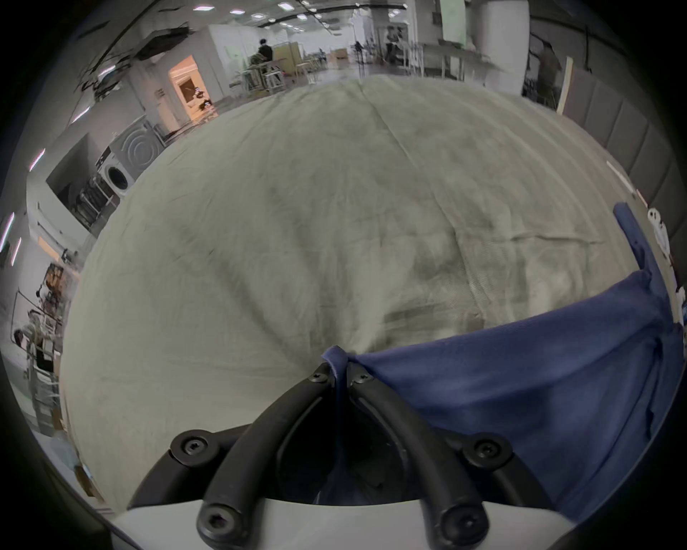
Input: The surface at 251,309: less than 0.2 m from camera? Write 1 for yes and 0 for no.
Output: 1
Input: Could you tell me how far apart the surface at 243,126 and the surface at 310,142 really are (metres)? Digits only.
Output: 0.245
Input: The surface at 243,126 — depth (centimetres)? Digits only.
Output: 31.1
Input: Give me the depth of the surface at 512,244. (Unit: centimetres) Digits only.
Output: 10.7
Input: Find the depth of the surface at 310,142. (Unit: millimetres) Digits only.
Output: 204
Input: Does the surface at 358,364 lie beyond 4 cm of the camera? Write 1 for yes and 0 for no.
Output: 1
